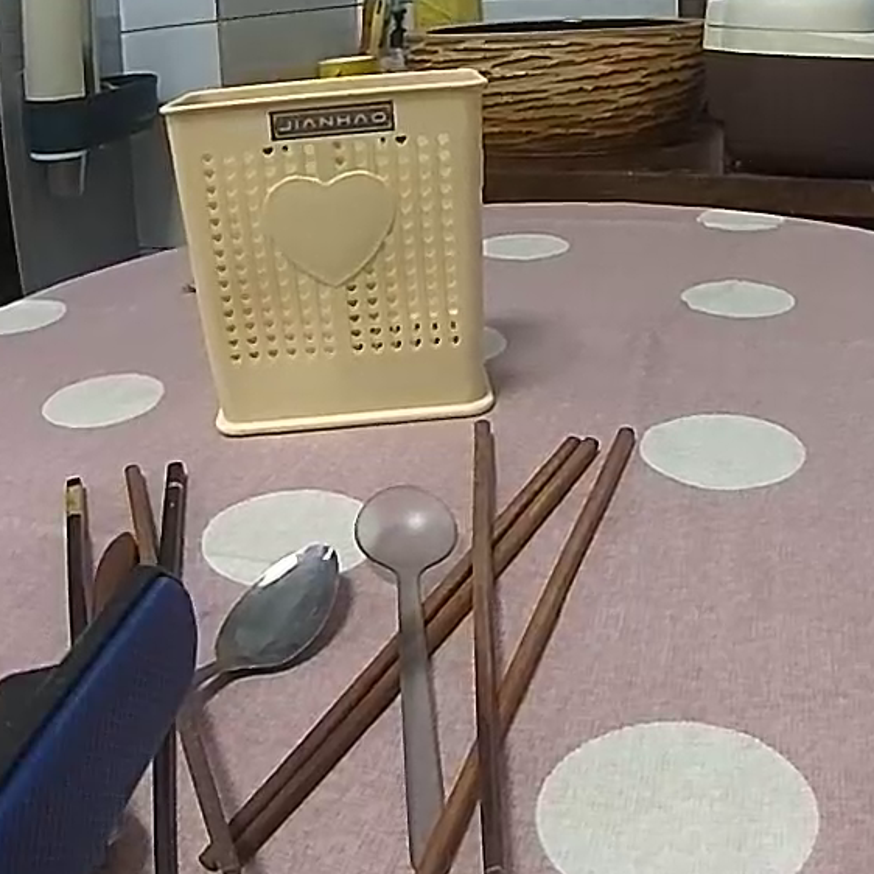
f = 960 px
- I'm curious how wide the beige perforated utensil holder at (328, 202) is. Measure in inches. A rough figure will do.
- Approximately 5 in
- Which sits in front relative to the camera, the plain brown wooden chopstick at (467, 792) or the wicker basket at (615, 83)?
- The plain brown wooden chopstick
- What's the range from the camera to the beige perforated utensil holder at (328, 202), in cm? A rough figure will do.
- Approximately 40 cm
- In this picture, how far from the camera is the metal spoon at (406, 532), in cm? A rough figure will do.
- Approximately 32 cm
